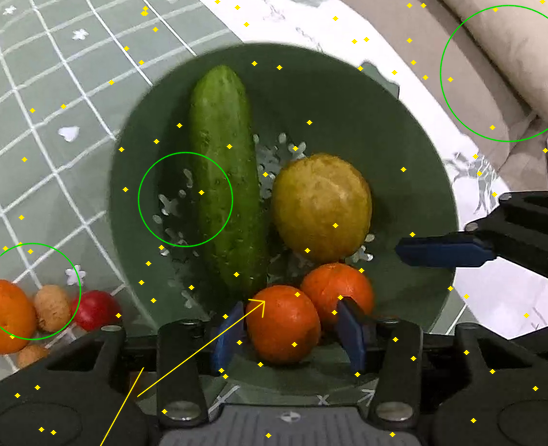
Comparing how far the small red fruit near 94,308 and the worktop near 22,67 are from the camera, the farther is the worktop.
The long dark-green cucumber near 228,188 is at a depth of 19 cm.
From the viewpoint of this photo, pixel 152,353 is 9 cm away.
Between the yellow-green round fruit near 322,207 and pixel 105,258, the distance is 14 cm.
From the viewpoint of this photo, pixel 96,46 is 26 cm away.
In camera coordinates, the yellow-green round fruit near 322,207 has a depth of 20 cm.
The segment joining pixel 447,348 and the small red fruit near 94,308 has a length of 18 cm.
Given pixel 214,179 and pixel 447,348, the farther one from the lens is pixel 214,179.
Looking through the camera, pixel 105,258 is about 21 cm away.
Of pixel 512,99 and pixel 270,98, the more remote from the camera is pixel 512,99.
